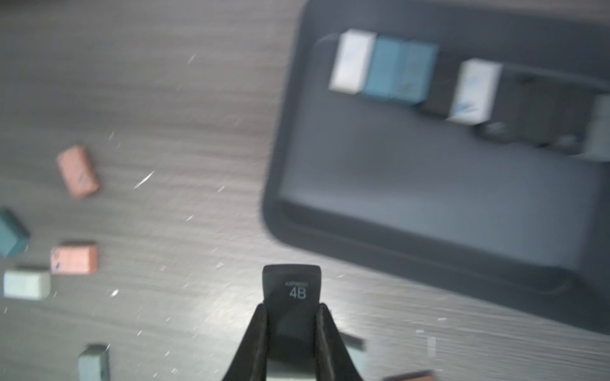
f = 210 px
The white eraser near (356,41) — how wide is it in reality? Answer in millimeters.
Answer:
approximately 29 millimeters
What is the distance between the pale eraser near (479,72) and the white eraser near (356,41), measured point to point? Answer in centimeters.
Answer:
approximately 10.0 centimeters
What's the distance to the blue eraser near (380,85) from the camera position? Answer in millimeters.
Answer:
approximately 179 millimeters
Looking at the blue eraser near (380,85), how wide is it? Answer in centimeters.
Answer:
approximately 2.3 centimeters
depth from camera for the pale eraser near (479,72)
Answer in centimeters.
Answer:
approximately 17.0 centimeters
